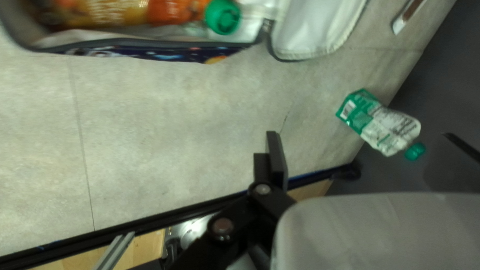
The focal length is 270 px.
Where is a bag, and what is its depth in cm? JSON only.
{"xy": [305, 26], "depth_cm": 31.9}
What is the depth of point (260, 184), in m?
0.111
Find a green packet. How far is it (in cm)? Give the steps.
Position in the image: (387, 127)
Opposite edges: (344, 100), (410, 144)
Size in the image = sqrt((410 - 344)**2 + (144 - 100)**2) = 79 px
True size ~ 13.5 cm
Depth = focal length * true size / size in the image = 270 * 13.5 / 79 = 46.1 cm
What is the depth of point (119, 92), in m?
0.293
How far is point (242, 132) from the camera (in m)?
0.433
